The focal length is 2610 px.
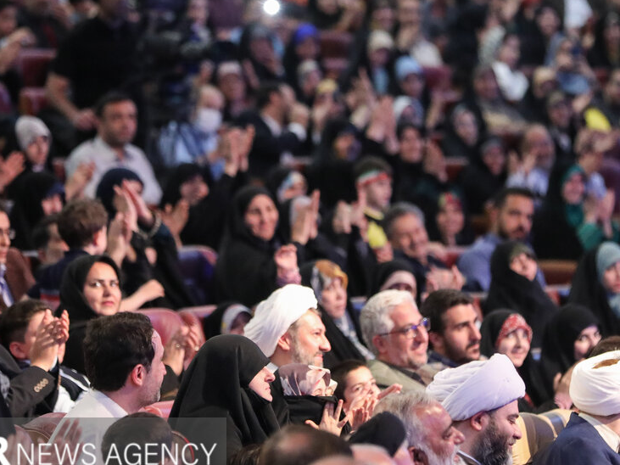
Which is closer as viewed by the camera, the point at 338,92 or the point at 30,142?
the point at 30,142

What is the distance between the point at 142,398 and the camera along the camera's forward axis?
726 centimetres

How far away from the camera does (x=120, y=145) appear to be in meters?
13.7

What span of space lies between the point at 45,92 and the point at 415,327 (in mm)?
6162

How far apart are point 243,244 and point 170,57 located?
4087 mm

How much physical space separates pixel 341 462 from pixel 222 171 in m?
10.0

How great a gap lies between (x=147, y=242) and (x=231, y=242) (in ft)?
1.93

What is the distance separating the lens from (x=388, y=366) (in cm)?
942

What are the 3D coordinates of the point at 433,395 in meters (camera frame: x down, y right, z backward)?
(0.46, 0.35, -7.32)

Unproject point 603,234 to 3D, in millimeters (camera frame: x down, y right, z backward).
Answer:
(13, 1790, -15852)

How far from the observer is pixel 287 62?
18416mm

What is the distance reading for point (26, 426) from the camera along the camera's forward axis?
7.11 m

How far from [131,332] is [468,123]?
10.8 meters

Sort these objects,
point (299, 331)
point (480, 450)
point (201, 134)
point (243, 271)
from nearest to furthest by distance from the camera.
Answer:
point (480, 450) < point (299, 331) < point (243, 271) < point (201, 134)

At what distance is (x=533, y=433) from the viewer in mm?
8772

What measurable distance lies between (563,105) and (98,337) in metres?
11.7

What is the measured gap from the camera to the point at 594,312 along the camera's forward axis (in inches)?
518

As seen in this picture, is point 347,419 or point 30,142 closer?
point 347,419

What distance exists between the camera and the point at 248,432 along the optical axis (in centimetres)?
744

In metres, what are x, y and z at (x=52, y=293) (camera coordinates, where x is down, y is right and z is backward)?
(0.24, -1.02, -10.39)

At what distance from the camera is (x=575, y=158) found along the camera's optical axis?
57.6ft

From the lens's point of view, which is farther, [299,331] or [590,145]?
[590,145]

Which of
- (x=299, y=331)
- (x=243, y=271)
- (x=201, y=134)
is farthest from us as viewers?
(x=201, y=134)
